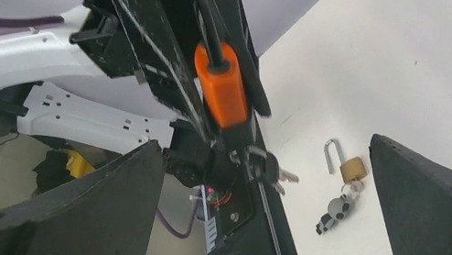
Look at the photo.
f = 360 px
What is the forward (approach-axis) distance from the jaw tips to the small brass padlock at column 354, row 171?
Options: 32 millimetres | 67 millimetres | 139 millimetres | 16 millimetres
139 millimetres
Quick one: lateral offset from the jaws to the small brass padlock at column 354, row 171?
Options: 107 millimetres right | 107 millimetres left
107 millimetres right
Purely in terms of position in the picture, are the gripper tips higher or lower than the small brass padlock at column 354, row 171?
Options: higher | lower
higher
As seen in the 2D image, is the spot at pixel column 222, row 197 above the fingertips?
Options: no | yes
no
